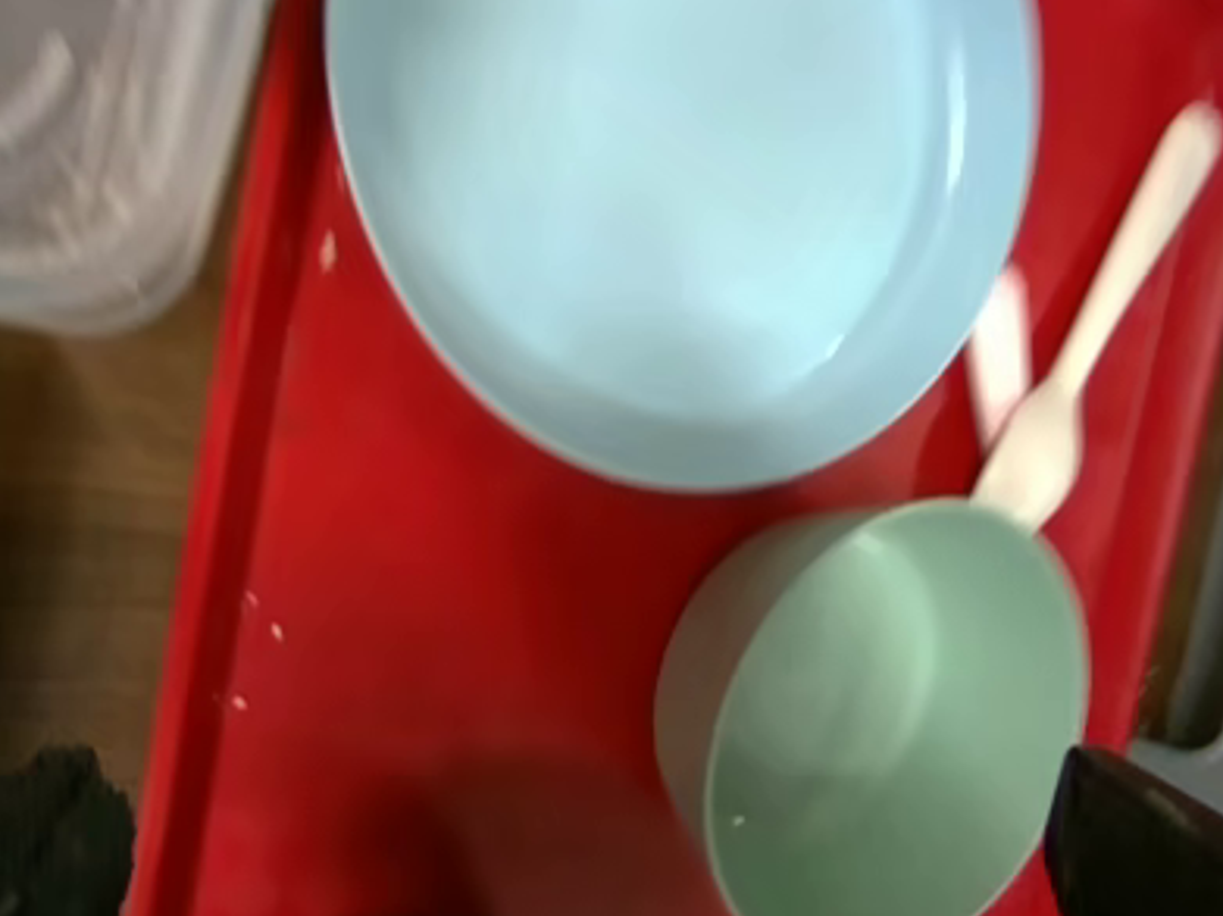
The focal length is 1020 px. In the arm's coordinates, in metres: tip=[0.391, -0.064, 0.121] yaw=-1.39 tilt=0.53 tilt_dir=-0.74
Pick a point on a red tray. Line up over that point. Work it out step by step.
Red tray: at (433, 595)
Where the gripper would land: (317, 509)
Error right in the image ≈ 0.026 m
Error up in the image ≈ -0.022 m
Image right, in the arm's axes = (cos(yaw), sin(yaw)) = (cos(-1.39), sin(-1.39)) = (0.180, -0.984)
Image up, in the arm's axes = (-sin(yaw), cos(yaw)) = (0.984, 0.180)
Move = error right * image right + error up * image up = 0.026 * (0.180, -0.984) + (-0.022) * (0.984, 0.180) = (-0.017, -0.030) m
New position = tip + move = (0.391, -0.064) + (-0.017, -0.030) = (0.374, -0.094) m
Length of the move = sqrt((-0.017)^2 + (-0.030)^2) = 0.034 m
Lined up to begin with (within 0.02 m)? 0.034 >= 0.02, so no
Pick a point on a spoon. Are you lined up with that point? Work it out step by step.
Spoon: at (1036, 454)
Where the gripper would land: (317, 509)
Error right in the image ≈ 0.202 m
Error up in the image ≈ 0.003 m
Image right, in the arm's axes = (cos(yaw), sin(yaw)) = (cos(-1.39), sin(-1.39)) = (0.180, -0.984)
Image up, in the arm's axes = (-sin(yaw), cos(yaw)) = (0.984, 0.180)
Move = error right * image right + error up * image up = 0.202 * (0.180, -0.984) + 0.003 * (0.984, 0.180) = (0.039, -0.198) m
New position = tip + move = (0.391, -0.064) + (0.039, -0.198) = (0.430, -0.262) m
Length of the move = sqrt(0.039^2 + (-0.198)^2) = 0.202 m
Lined up (within 0.02 m)? 0.202 >= 0.02, so no
